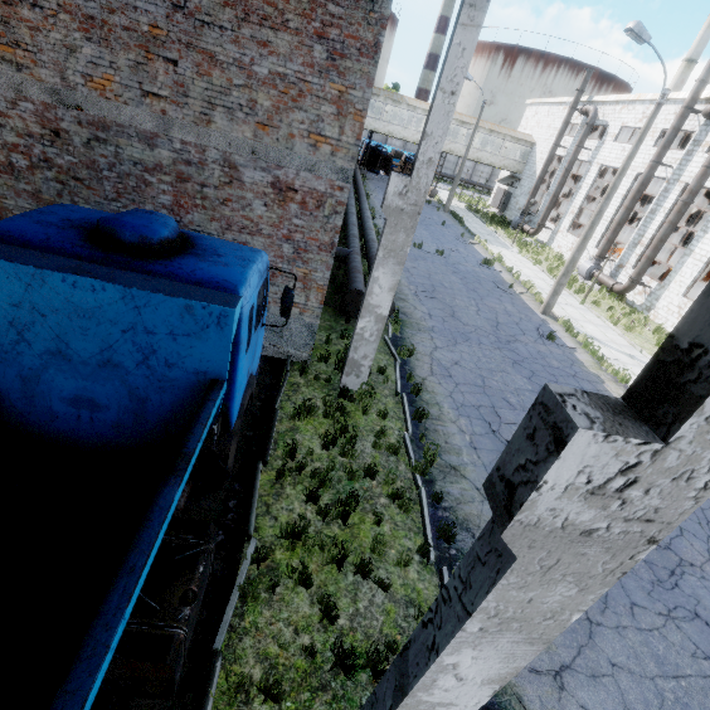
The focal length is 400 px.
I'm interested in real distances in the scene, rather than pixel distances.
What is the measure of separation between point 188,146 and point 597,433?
8713 mm

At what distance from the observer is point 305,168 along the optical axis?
320 inches

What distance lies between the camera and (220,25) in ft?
22.9

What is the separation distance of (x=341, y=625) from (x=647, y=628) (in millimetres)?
5067

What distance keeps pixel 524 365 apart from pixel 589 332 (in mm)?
7038

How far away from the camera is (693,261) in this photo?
71.7 ft

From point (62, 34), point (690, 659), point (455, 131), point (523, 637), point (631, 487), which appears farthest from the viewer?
point (455, 131)

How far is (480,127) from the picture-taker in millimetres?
41424

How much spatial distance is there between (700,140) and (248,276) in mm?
29633

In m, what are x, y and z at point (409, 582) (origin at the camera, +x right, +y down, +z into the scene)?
(0.83, 3.46, 6.00)

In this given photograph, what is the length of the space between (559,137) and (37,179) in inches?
1563

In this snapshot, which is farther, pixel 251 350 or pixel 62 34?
pixel 62 34

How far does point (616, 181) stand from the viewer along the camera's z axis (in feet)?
53.3

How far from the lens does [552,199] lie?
113 feet

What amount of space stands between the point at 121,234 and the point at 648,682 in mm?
9135

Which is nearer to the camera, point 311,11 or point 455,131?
point 311,11

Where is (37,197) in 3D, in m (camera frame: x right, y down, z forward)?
(-6.46, -3.19, 8.26)

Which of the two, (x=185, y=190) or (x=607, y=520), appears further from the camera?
(x=185, y=190)

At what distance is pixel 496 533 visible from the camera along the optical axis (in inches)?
83.6

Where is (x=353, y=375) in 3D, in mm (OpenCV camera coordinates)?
(-54, 522, 9752)

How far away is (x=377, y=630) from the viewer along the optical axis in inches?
208

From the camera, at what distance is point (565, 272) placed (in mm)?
18067

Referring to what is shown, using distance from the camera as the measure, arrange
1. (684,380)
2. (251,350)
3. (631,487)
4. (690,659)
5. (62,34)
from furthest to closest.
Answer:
(62,34) > (690,659) > (251,350) > (631,487) > (684,380)
